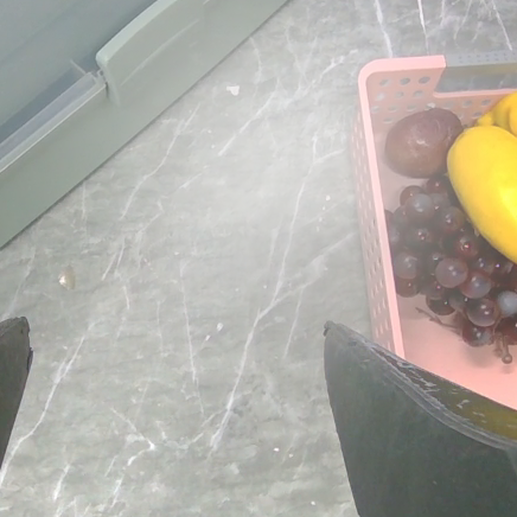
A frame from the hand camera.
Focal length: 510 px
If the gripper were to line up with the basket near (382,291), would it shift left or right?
right

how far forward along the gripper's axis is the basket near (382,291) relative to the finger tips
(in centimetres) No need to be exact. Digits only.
13

